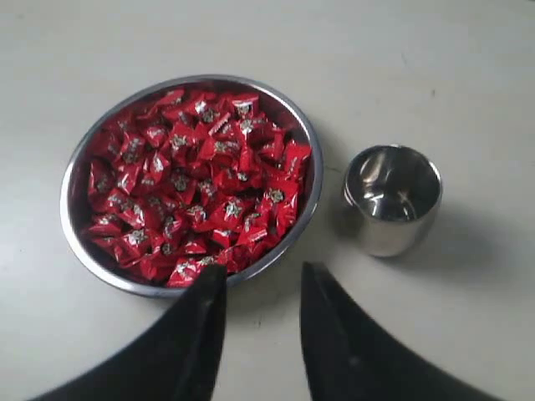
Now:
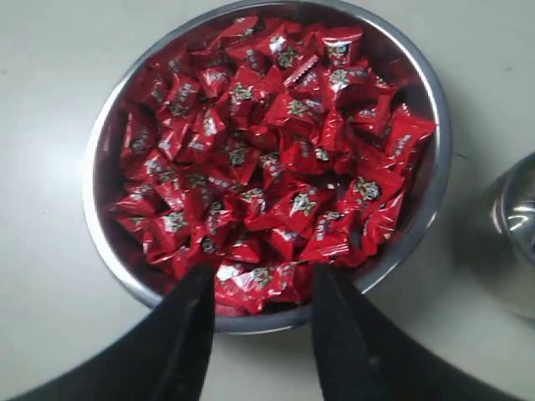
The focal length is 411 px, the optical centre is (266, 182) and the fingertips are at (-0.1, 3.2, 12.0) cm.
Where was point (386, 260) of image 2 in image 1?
[291, 234]
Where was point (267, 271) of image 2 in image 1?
[213, 258]
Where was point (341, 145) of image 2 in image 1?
[253, 166]
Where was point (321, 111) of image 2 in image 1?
[237, 149]
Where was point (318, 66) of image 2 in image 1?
[231, 119]
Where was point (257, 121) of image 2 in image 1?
[193, 159]
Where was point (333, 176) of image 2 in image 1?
[251, 192]
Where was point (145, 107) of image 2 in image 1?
[102, 159]
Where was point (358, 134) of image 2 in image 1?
[264, 160]
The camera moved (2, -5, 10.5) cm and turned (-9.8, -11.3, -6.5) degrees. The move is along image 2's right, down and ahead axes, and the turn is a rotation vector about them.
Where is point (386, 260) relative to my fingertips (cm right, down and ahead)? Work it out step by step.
Match in image 1: (291, 234)
Lens distortion: small
Corrected for the turn = (291, 234) rotated by (9.8, 11.3, 6.5) degrees = (372, 171)
Shift in y = 171 − 260 = -89 px
Pixels from centre = 171 − 182 = -11 px
Depth = (focal length × move down − pixels from centre × move ahead) ÷ shift = (411 × (-5) − (-11) × 10.5) ÷ (-89) = (-2055 − (-115.5)) ÷ (-89) = -1939.5 ÷ (-89) = 21.8 cm
Right of the camera = (x − centre x) × depth ÷ focal length = (386 − 266) × 21.8 ÷ 411 = 6.4 cm
Down from the camera = (y − centre y) × depth ÷ focal length = (260 − 182) × 21.8 ÷ 411 = 4.1 cm
From the fingertips = (right, down, depth) − fingertips = (6.4, 4.1, 21.8) − (-0.1, 3.2, 12.0) = (6.5, 0.9, 9.8) cm
Between the fingers? no
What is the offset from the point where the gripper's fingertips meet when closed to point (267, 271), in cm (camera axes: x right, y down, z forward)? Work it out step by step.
Match in image 1: (213, 258)
Lens distortion: small
Corrected for the turn = (213, 258) rotated by (9.8, 11.3, 6.5) degrees = (290, 185)
Shift in y = 185 − 271 = -86 px
Pixels from centre = 185 − 182 = 3 px
Depth = (focal length × move down − pixels from centre × move ahead) ÷ shift = (411 × (-5) − 3 × 10.5) ÷ (-86) = (-2055 − 31.5) ÷ (-86) = -2086.5 ÷ (-86) = 24.3 cm
Right of the camera = (x − centre x) × depth ÷ focal length = (267 − 266) × 24.3 ÷ 411 = 0.1 cm
Down from the camera = (y − centre y) × depth ÷ focal length = (271 − 182) × 24.3 ÷ 411 = 5.3 cm
From the fingertips = (right, down, depth) − fingertips = (0.1, 5.3, 24.3) − (-0.1, 3.2, 12.0) = (0.2, 2.1, 12.3) cm
Between the fingers? no
